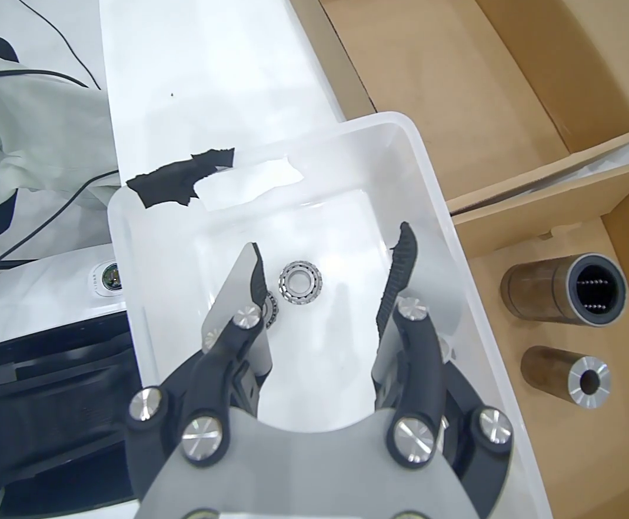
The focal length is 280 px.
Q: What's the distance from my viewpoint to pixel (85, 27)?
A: 91.5 centimetres
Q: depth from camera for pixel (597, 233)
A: 24.4 centimetres
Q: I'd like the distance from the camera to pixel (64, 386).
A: 50.1 centimetres
